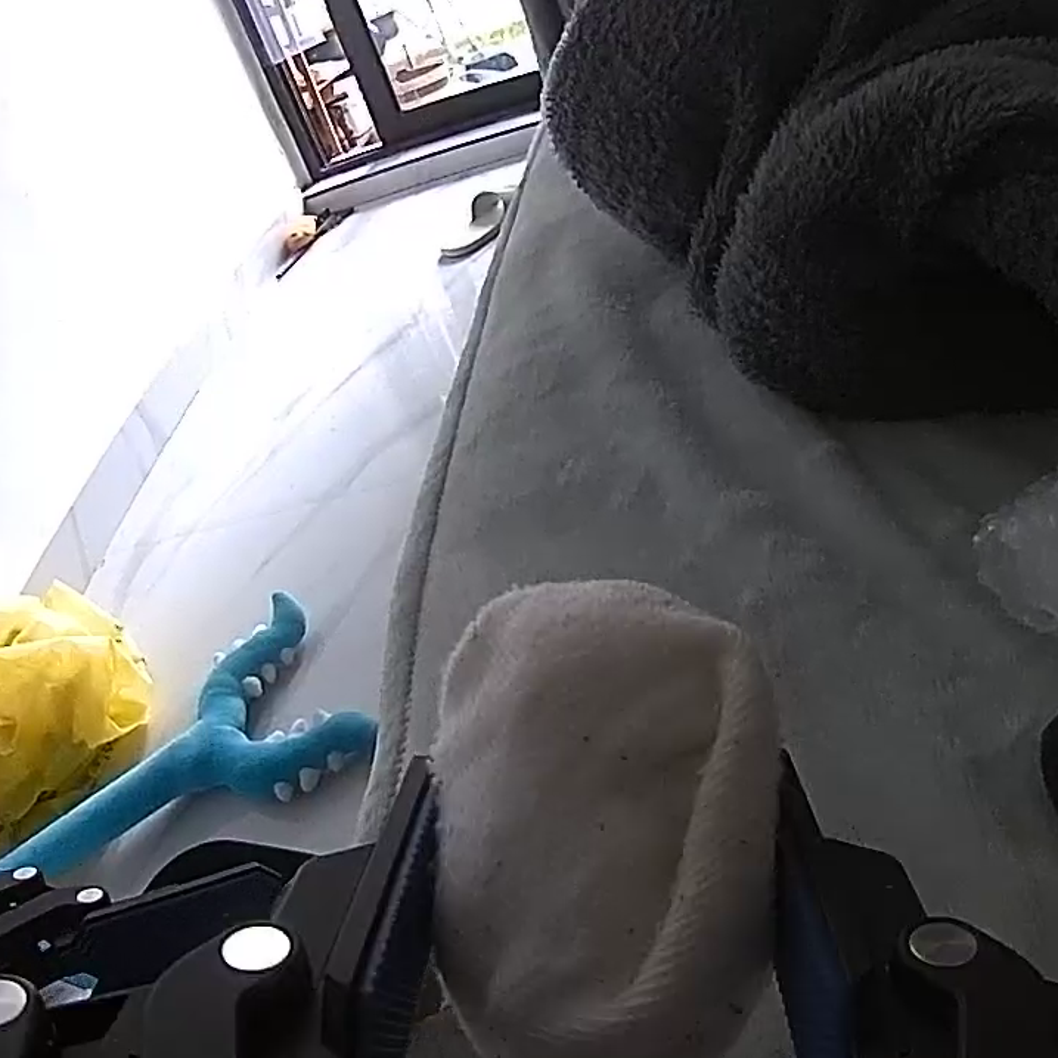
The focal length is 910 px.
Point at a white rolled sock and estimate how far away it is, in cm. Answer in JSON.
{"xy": [602, 859], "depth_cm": 9.0}
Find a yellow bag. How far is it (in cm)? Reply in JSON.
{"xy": [19, 711], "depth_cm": 83.5}
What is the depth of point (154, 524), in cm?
129.0
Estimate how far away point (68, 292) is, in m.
1.275
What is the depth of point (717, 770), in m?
0.096
